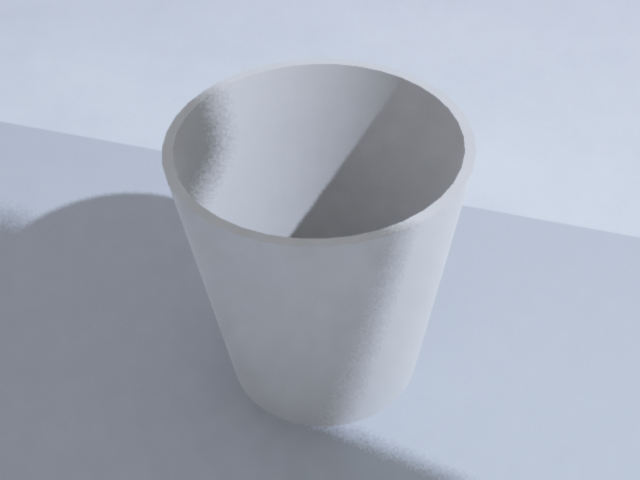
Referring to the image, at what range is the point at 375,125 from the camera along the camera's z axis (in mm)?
318

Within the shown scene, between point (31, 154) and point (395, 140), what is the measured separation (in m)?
0.183

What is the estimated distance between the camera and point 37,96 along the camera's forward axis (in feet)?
1.512

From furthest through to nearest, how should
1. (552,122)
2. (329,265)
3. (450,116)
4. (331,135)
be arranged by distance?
(552,122)
(331,135)
(450,116)
(329,265)

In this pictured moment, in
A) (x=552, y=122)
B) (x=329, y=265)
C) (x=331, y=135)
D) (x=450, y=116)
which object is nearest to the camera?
(x=329, y=265)

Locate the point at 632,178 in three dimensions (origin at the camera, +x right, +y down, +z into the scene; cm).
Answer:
(12.6, -2.5, 40.6)

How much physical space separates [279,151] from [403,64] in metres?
0.167

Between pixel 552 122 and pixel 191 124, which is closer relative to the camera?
pixel 191 124

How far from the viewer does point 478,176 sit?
0.410 m

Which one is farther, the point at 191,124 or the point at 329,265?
the point at 191,124

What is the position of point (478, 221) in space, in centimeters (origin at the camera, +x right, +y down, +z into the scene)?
(6.1, -0.7, 38.8)

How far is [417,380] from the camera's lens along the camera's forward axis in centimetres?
33.0

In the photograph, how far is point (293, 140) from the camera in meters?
0.324

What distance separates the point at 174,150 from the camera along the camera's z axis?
282mm

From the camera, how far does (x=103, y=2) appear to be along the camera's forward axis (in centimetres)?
52.5

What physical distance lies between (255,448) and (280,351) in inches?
1.61

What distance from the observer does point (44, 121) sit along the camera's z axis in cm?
44.6

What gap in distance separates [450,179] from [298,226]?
0.224 feet

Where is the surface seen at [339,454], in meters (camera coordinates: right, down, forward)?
(0.006, 0.066, 0.309)

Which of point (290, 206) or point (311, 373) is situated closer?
point (311, 373)

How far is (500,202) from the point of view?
397 millimetres

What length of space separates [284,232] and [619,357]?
0.119m
